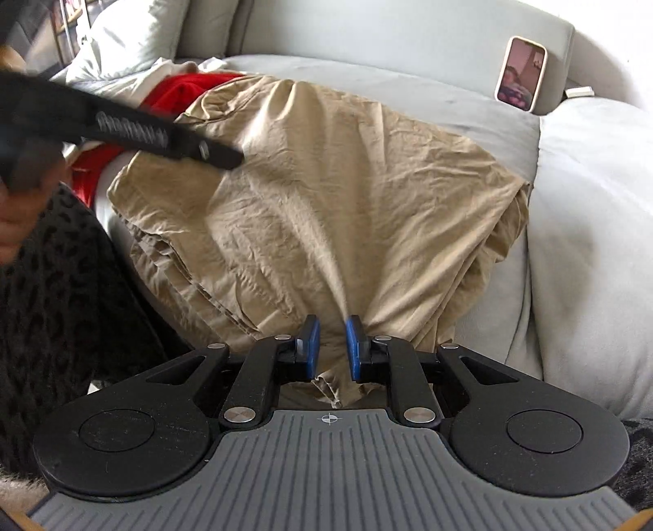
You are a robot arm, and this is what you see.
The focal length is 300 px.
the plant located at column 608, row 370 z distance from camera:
no plant in view
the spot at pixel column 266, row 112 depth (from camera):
8in
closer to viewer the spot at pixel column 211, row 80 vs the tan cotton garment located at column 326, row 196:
the tan cotton garment located at column 326, row 196
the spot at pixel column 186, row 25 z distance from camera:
26in
